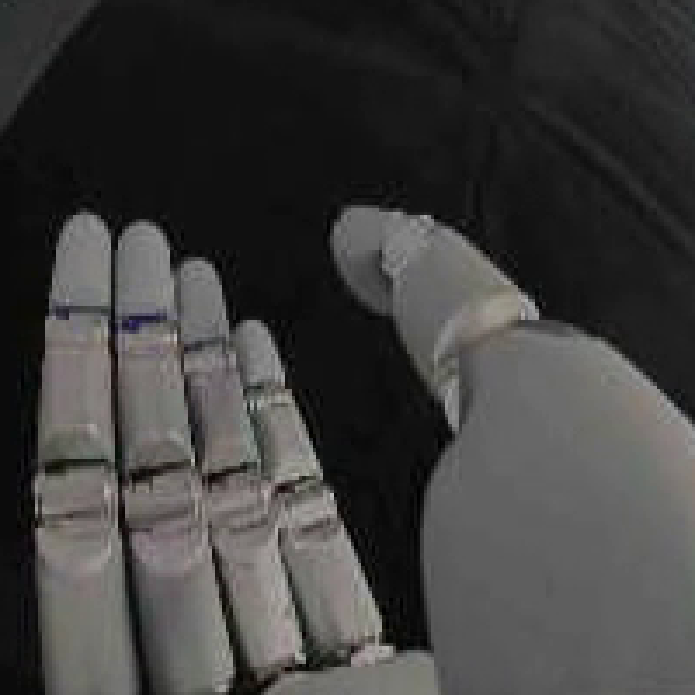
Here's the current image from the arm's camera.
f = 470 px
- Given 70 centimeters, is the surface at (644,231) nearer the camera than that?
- no
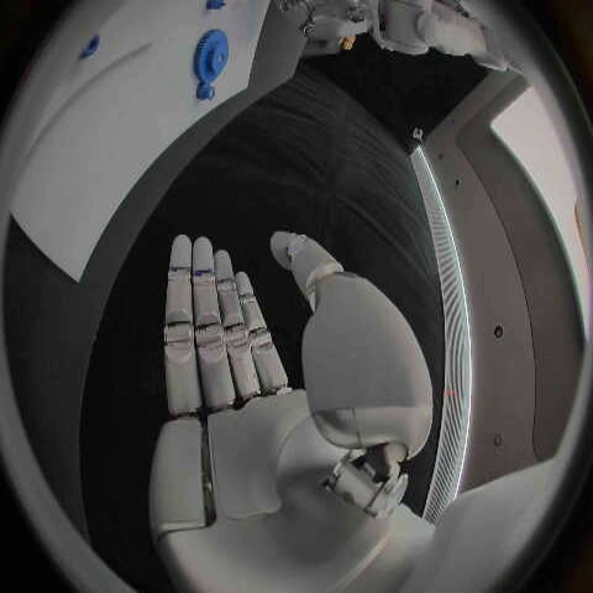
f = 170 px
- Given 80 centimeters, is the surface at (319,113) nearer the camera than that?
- no
